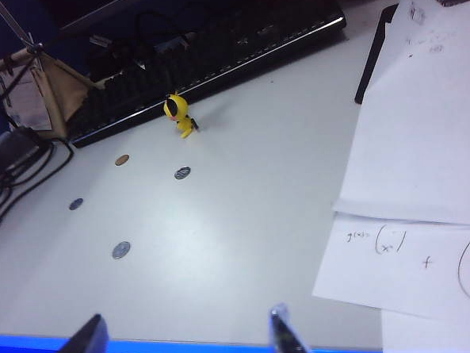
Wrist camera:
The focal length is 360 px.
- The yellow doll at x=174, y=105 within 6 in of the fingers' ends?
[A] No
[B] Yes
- [A] No
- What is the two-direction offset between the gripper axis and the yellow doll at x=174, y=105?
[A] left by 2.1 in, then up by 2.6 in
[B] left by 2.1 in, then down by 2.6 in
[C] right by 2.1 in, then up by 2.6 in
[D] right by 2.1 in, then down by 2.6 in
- [B] left by 2.1 in, then down by 2.6 in
